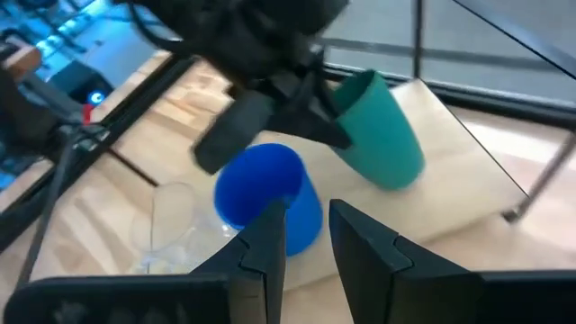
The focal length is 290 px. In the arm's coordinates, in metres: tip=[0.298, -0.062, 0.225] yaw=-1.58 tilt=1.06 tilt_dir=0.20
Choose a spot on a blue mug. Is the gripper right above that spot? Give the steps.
Blue mug: pixel (263, 176)
Going straight down, the gripper lands at: (381, 319)
Offset right in the picture ≈ -0.084 m
Offset up in the picture ≈ 0.118 m
Picture right, in the arm's axes = (cos(yaw), sin(yaw)) = (cos(-1.58), sin(-1.58)) = (-0.009, -1.000)
Picture up, in the arm's axes = (-sin(yaw), cos(yaw)) = (1.000, -0.009)
Move = offset right × picture right + offset up × picture up = -0.084 × (-0.009, -1.000) + 0.118 × (1.000, -0.009) = (0.119, 0.083) m
New position = tip + move = (0.298, -0.062) + (0.119, 0.083) = (0.417, 0.021) m
Length of the move = √(0.119² + 0.083²) = 0.145 m
Lined up (within 0.02 m)? 0.145 ≥ 0.02, so no
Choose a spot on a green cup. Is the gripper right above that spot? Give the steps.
Green cup: pixel (384, 157)
Going straight down, the gripper lands at: (381, 319)
Offset right in the picture ≈ 0.035 m
Offset up in the picture ≈ 0.109 m
Picture right, in the arm's axes = (cos(yaw), sin(yaw)) = (cos(-1.58), sin(-1.58)) = (-0.009, -1.000)
Picture up, in the arm's axes = (-sin(yaw), cos(yaw)) = (1.000, -0.009)
Move = offset right × picture right + offset up × picture up = 0.035 × (-0.009, -1.000) + 0.109 × (1.000, -0.009) = (0.109, -0.036) m
New position = tip + move = (0.298, -0.062) + (0.109, -0.036) = (0.407, -0.098) m
Length of the move = √(0.109² + (-0.036)²) = 0.115 m
Lined up (within 0.02 m)? 0.115 ≥ 0.02, so no
